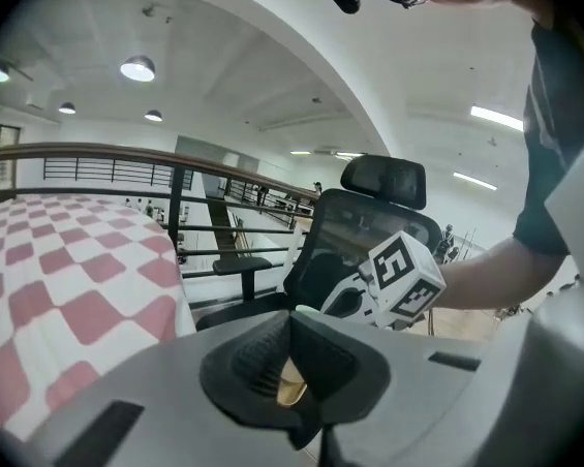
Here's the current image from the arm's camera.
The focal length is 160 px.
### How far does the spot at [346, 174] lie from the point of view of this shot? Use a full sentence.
The distance from the camera to the spot at [346, 174] is 0.62 m.

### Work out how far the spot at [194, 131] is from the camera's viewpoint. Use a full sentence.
Along the camera's viewing axis, the spot at [194, 131] is 4.44 m out.

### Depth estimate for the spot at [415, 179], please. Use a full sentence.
The range from the camera to the spot at [415, 179] is 0.47 m.

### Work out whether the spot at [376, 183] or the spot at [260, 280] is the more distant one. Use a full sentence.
Looking at the spot at [376, 183] and the spot at [260, 280], the one further back is the spot at [260, 280].

